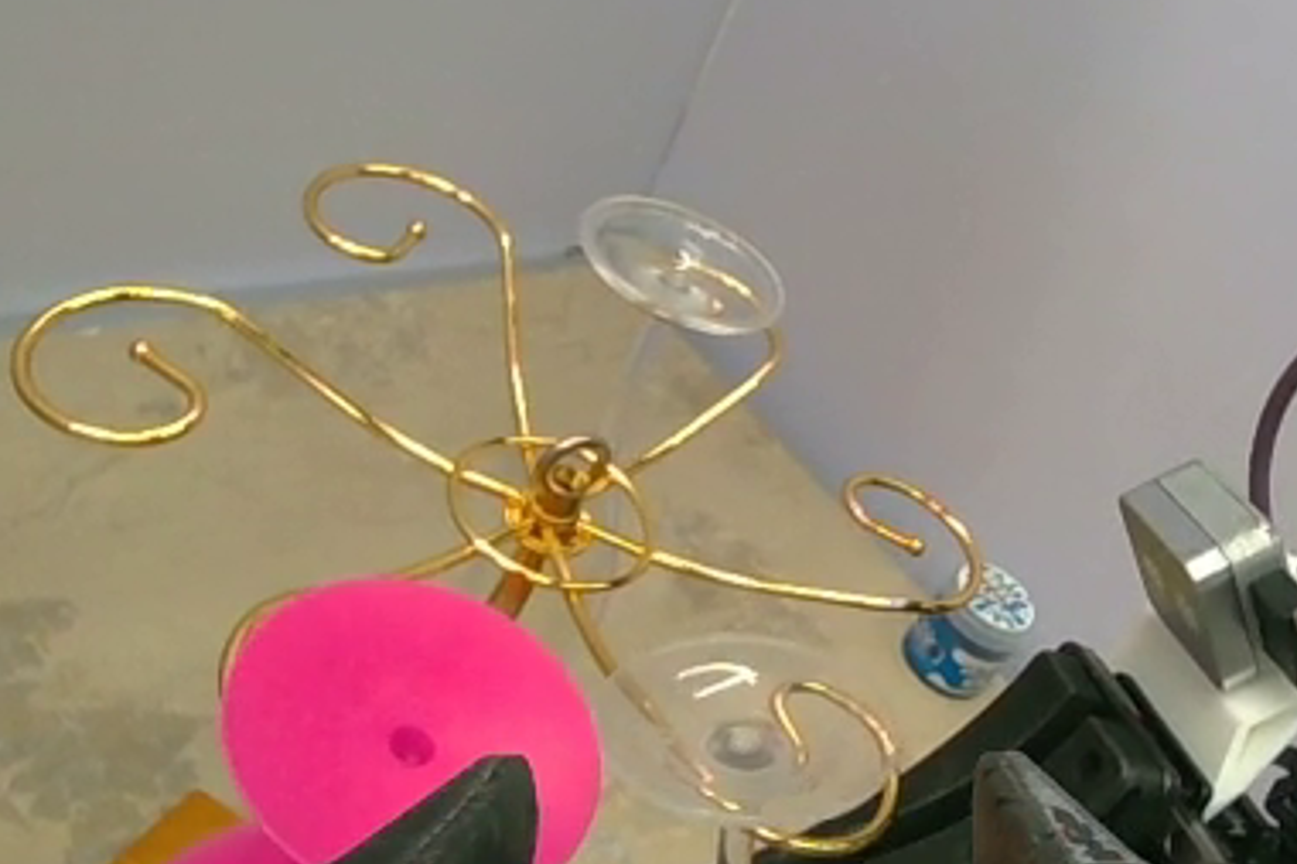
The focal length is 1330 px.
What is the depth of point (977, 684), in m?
0.877
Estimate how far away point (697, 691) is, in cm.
31.1
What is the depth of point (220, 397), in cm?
76.3
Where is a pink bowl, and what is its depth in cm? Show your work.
Position in the image: (373, 691)
Opposite edges: (222, 716), (597, 738)
Span in pixels = sqrt((597 - 222)**2 + (738 - 716)**2) = 376 px
Real span ~ 7.2 cm
Distance from the camera = focal length * real span / span in pixels = 1330 * 7.2 / 376 = 25.5 cm
